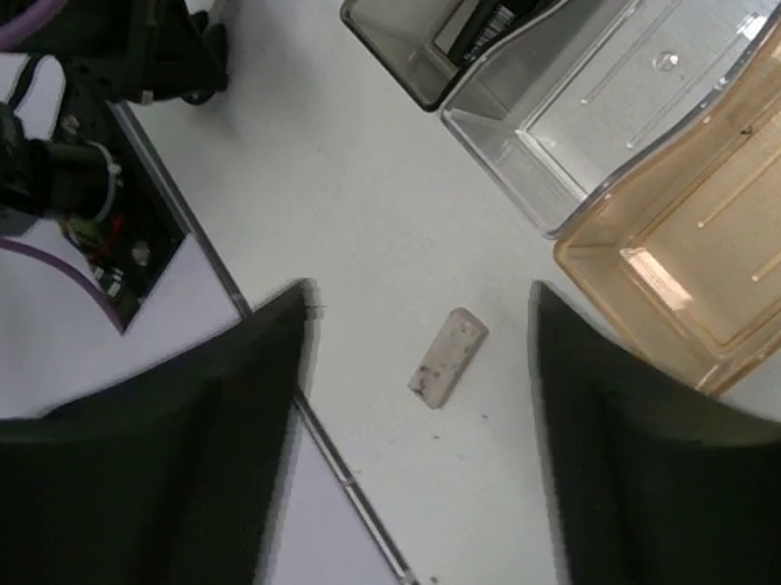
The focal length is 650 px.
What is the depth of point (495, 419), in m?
0.341
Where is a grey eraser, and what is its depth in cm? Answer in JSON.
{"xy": [449, 357], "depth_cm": 34.3}
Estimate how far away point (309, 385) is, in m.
0.412
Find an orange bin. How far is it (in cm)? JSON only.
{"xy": [778, 196], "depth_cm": 27.1}
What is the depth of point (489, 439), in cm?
34.3
